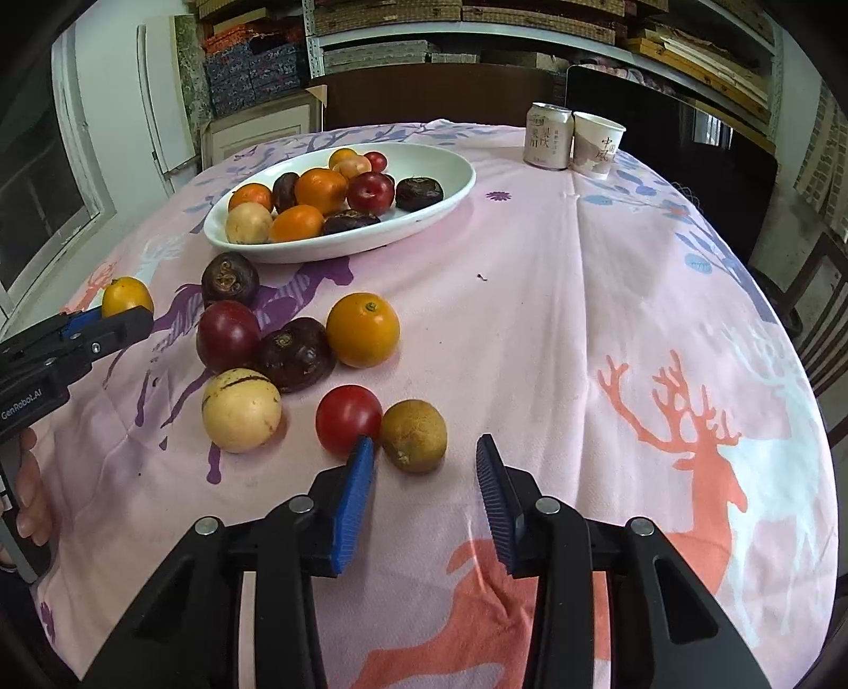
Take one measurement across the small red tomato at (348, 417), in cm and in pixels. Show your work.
True size ≈ 3.0 cm
Edge pixels: (317, 435), (379, 401)
Apparent size = √((379 − 317)² + (435 − 401)²) = 71 px
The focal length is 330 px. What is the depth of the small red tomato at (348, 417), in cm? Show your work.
Distance = focal length × true size ÷ apparent size = 330 × 3.0 ÷ 71 = 13.9 cm
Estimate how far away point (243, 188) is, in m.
0.23
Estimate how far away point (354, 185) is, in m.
0.23
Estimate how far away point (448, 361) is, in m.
0.17
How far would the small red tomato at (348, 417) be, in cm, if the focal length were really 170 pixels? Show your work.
Distance = focal length × true size ÷ apparent size = 170 × 3.0 ÷ 71 = 7.2 cm
